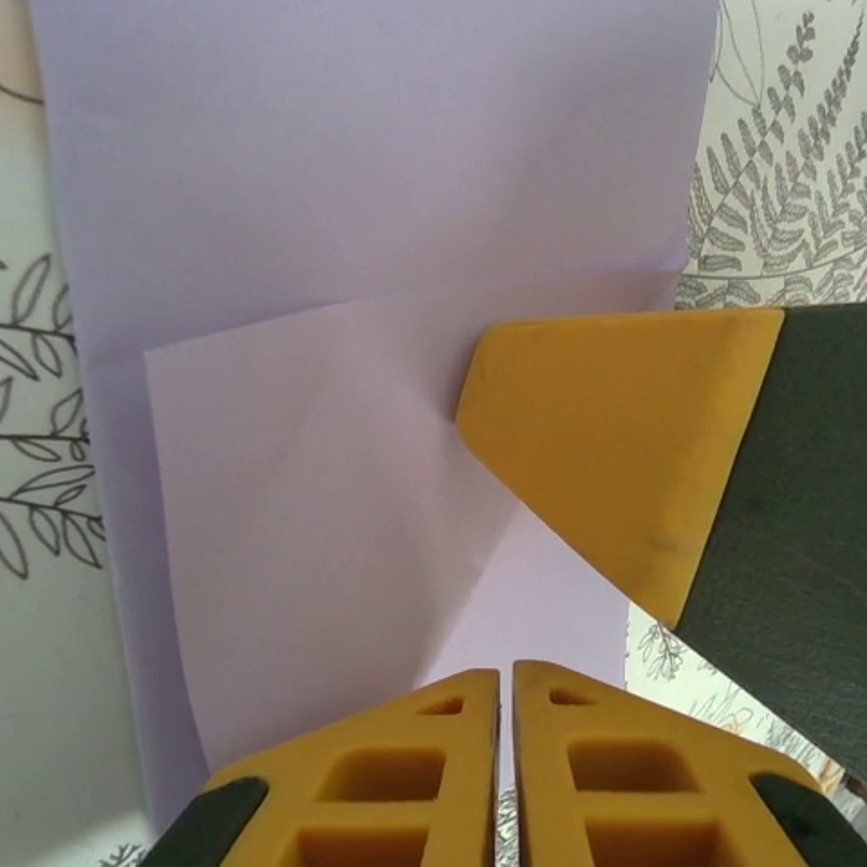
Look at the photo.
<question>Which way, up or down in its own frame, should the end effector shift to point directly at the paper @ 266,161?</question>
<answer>Up</answer>
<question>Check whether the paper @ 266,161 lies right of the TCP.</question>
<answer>No</answer>
